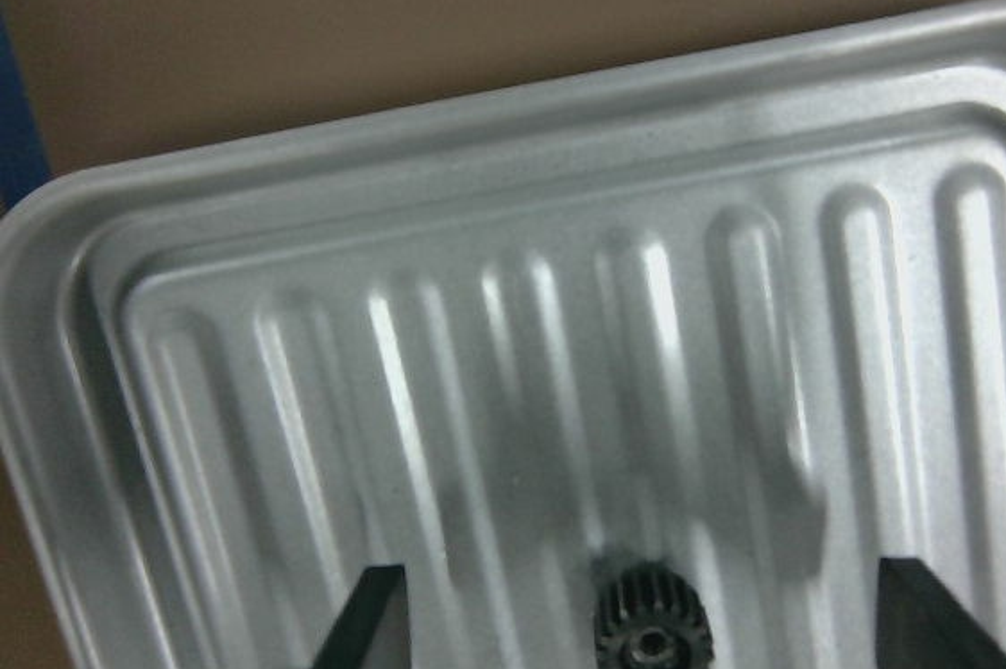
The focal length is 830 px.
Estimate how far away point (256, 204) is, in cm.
14.3
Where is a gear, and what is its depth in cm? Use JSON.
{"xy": [654, 635], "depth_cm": 15.6}
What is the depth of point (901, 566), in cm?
14.1
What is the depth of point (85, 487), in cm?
15.0
